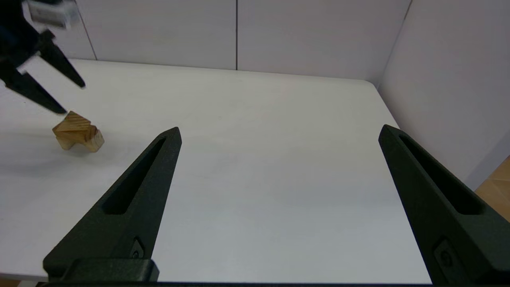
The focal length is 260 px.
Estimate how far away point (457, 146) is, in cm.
41.5
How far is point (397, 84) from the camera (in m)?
0.610
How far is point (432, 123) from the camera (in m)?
0.479
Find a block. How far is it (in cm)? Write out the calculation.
Pixel: (77, 133)
Edges: (62, 121), (94, 152)
Size in pixels = √((94 − 62)² + (152 − 121)²) = 45 px
Real size ≈ 7.2 cm
Depth = focal length × real size / size in pixels = 260 × 7.2 / 45 = 41.6 cm
